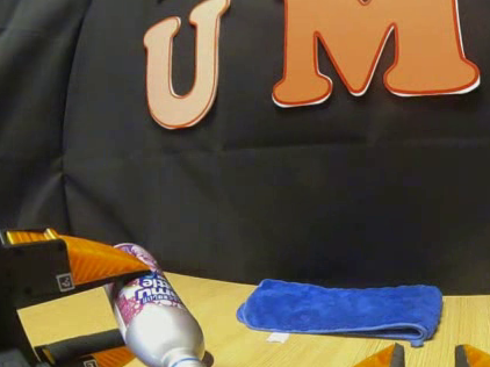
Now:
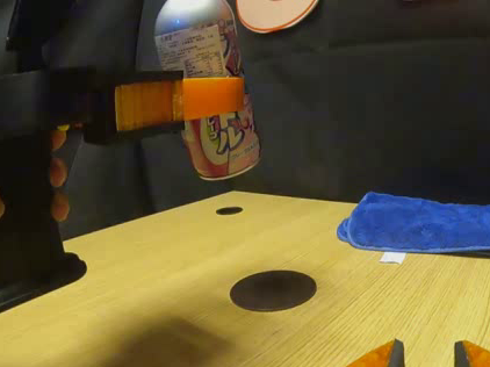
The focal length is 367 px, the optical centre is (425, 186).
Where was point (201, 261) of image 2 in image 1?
hidden
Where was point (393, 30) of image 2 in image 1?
[273, 135]
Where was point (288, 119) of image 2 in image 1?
[195, 209]
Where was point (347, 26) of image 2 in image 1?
[238, 126]
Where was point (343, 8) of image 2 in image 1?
[235, 106]
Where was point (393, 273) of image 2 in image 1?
[275, 350]
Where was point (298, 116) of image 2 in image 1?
[204, 207]
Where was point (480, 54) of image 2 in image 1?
[345, 155]
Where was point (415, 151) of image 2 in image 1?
[299, 241]
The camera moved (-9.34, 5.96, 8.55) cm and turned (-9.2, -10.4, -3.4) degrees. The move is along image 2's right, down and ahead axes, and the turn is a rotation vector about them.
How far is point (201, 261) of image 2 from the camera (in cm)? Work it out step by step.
Match in image 1: hidden, so can't triangulate
Depth by eye ≈ 40.8 cm
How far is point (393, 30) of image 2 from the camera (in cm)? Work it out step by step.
Match in image 1: (273, 135)
Lens distortion: too large to triangulate
Depth by eye ≈ 51.0 cm
